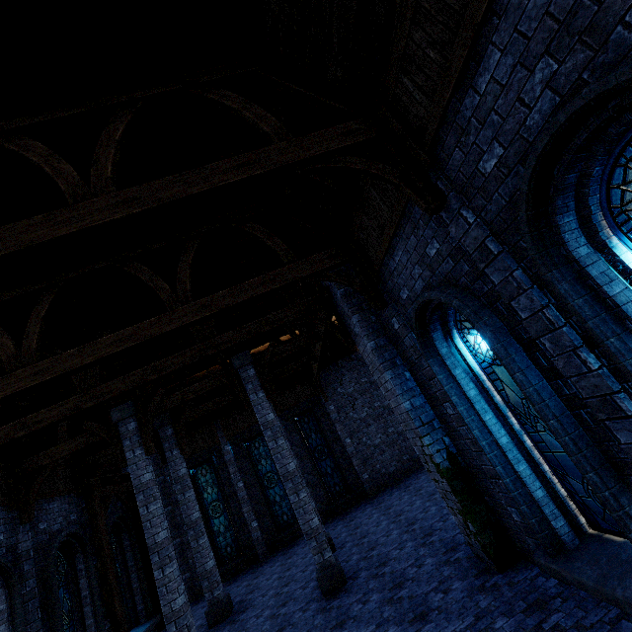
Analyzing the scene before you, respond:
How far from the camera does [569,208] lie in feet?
9.23

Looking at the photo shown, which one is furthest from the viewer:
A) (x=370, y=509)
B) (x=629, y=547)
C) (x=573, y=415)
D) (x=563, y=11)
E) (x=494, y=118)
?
(x=370, y=509)

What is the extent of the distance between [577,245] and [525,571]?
598 cm

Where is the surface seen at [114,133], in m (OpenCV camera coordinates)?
(-2.71, -2.44, 4.24)

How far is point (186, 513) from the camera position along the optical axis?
38.2 ft

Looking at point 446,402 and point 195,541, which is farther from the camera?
point 195,541

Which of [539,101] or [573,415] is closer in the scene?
[539,101]

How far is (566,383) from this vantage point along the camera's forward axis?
3494mm

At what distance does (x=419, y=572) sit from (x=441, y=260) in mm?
7257

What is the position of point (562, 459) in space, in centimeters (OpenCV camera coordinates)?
(354, 206, 454)

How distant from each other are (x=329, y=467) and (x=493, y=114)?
57.3ft

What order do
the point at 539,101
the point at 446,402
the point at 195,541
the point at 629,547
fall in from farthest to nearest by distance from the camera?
the point at 195,541 > the point at 446,402 > the point at 629,547 > the point at 539,101

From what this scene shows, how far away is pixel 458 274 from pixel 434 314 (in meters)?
1.14

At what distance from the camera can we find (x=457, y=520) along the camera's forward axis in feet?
22.2

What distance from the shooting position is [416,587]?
267 inches

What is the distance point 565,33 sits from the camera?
7.57ft

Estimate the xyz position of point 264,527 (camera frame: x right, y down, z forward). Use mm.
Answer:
(-2592, 10589, 15797)

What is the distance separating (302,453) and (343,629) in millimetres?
10664

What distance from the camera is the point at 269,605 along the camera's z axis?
32.0ft

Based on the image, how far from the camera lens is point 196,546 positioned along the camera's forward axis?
11242 millimetres

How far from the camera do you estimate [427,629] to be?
17.8 ft

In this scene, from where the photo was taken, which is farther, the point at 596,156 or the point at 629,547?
the point at 629,547

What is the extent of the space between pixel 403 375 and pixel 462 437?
1.70 metres
